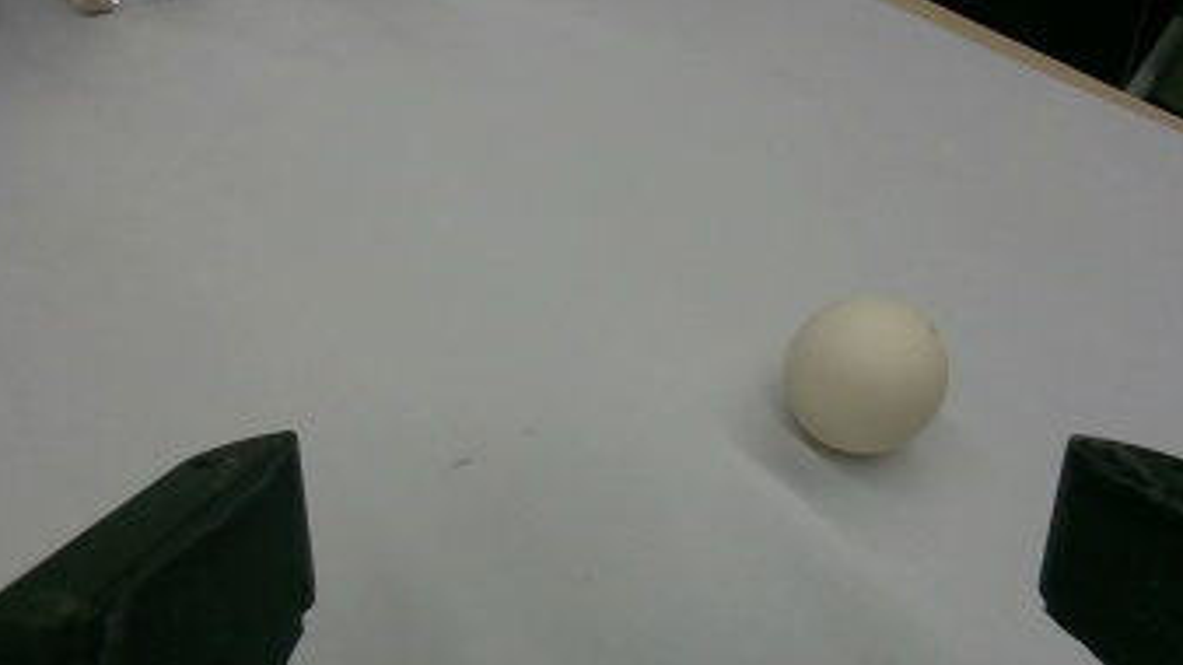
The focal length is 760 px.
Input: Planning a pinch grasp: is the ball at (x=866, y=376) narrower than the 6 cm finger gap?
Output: Yes.
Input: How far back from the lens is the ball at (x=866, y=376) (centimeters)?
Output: ~17.8 cm.
